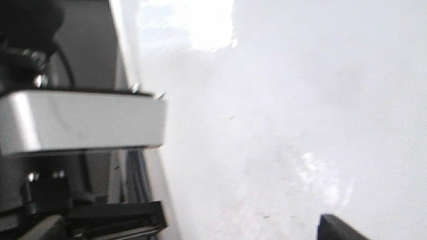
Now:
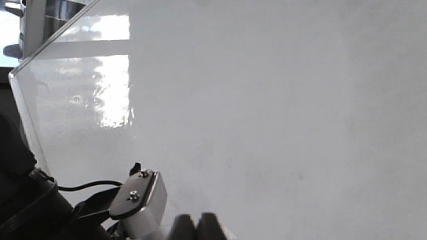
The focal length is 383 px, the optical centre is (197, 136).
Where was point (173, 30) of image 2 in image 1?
out of view
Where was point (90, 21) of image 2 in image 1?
out of view
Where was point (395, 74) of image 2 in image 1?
out of view
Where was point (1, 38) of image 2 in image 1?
out of view
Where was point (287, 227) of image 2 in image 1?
out of view
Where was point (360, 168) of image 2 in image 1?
out of view
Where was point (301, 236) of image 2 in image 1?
out of view
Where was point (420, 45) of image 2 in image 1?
out of view
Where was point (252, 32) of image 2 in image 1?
out of view
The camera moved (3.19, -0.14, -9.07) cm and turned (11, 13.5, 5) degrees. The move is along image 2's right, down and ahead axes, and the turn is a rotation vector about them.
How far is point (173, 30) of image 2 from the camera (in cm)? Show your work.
Same point in image 1: out of view, so can't triangulate
Depth ≈ 59.9 cm
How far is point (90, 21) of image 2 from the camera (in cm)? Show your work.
Same point in image 1: out of view, so can't triangulate
Depth ≈ 77.6 cm
